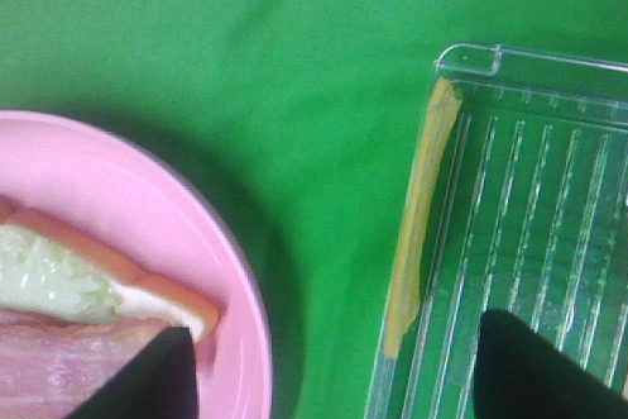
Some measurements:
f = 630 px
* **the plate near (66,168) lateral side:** Left.
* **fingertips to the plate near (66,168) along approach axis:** 16.4 cm.
